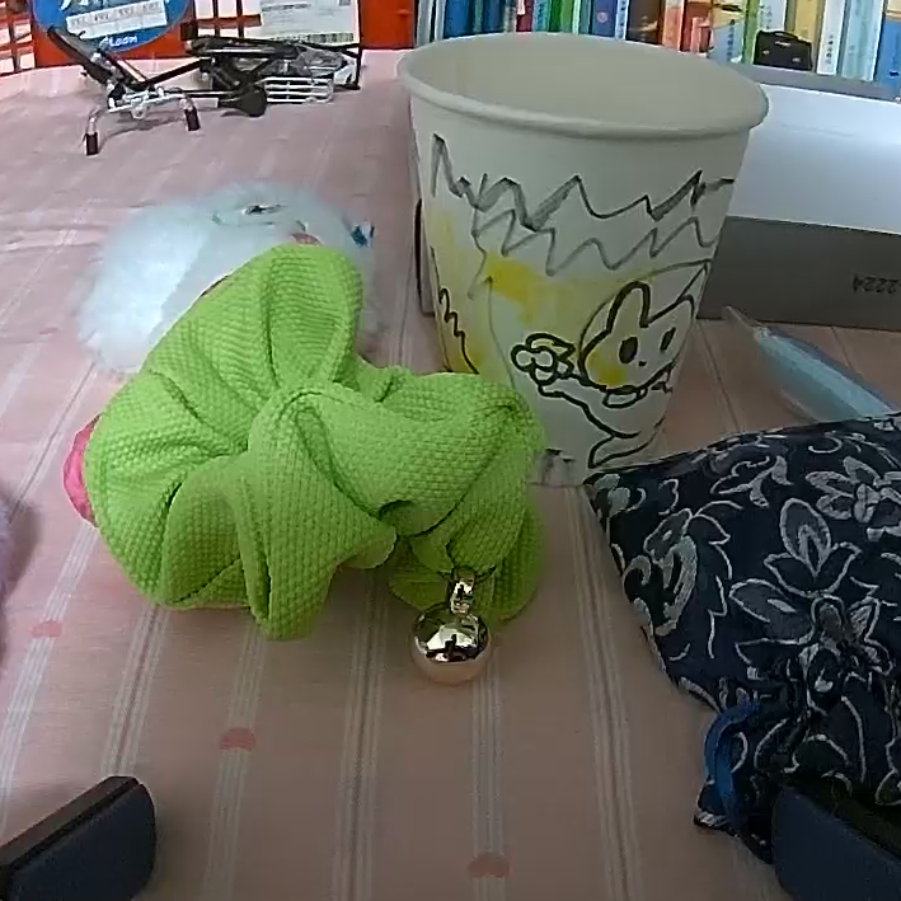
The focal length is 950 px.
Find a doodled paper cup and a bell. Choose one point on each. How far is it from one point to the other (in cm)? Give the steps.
Doodled paper cup: pixel (578, 238), depth ≈ 17.1 cm
Bell: pixel (450, 639), depth ≈ 16.6 cm
Gap in the image plane ≈ 7.8 cm
Depth gap = 17.1 - 16.6 = 0.5 cm
Straight-line distance = sqrt(gap in the image plane^2 + depth gap^2) = sqrt(7.8^2 + 0.5^2) = 7.8 cm
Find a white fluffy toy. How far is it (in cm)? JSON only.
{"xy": [197, 257], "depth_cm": 22.5}
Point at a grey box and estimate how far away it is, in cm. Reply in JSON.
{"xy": [871, 231], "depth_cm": 25.2}
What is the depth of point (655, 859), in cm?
14.8
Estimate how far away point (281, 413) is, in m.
0.150
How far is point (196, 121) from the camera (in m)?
0.417
